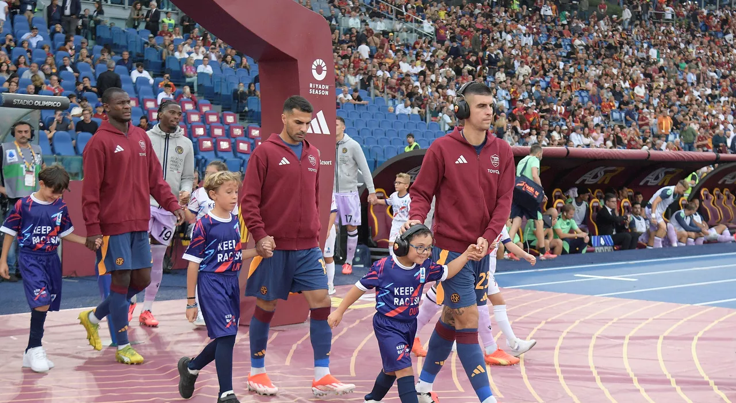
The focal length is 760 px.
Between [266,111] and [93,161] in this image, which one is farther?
[266,111]

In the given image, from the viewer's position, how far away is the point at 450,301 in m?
4.99

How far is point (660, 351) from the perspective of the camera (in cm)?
682

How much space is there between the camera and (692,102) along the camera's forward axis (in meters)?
30.2

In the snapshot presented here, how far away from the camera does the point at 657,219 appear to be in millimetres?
17281

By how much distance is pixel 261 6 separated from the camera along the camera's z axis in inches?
274

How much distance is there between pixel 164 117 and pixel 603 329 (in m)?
4.91

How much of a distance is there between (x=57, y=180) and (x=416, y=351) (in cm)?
330

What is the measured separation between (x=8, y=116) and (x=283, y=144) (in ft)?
22.1

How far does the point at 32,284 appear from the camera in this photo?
5.99 meters

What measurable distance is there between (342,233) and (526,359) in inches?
264

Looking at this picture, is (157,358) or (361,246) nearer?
(157,358)

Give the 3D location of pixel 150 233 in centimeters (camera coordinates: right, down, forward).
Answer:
(-223, 33, 778)

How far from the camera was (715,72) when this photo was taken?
3450 cm

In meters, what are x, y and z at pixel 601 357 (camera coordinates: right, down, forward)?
(2.02, 1.35, 6.56)

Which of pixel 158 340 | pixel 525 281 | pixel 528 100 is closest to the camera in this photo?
pixel 158 340

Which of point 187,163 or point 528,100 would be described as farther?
point 528,100

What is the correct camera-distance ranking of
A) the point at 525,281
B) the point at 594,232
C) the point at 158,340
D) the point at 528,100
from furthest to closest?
the point at 528,100 → the point at 594,232 → the point at 525,281 → the point at 158,340

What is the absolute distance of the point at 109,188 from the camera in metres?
6.08

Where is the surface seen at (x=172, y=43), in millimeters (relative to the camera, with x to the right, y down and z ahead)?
(-4872, -3928, 18859)

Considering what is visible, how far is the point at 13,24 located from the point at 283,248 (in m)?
15.0

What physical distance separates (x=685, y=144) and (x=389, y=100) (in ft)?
37.0

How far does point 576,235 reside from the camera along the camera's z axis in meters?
15.3
